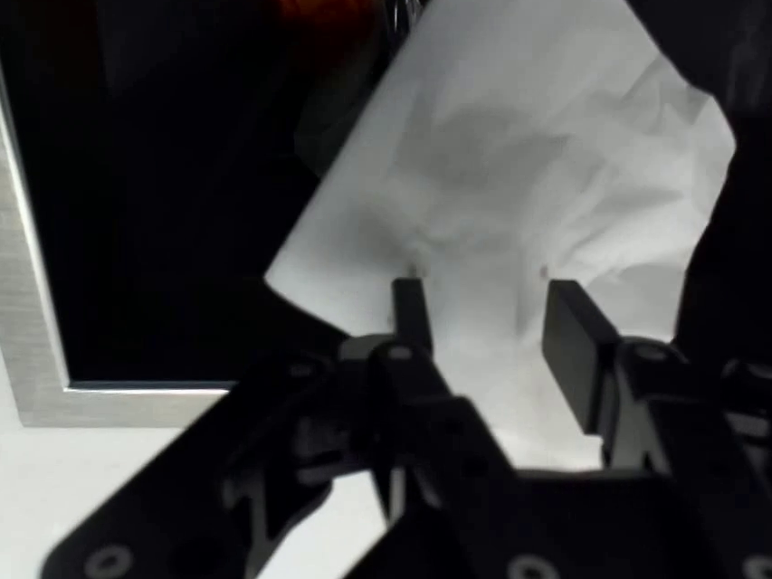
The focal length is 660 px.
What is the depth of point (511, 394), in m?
0.184
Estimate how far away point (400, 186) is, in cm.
17.1
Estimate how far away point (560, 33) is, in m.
0.168
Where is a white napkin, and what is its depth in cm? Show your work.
Position in the image: (533, 163)
Edge pixels: (372, 96), (681, 281)
Size in pixels = sqrt((681 - 372)^2 + (281 - 96)^2) = 360 px
Real size ≈ 10.1 cm
Depth = focal length * real size / size in pixels = 660 * 10.1 / 360 = 18.5 cm
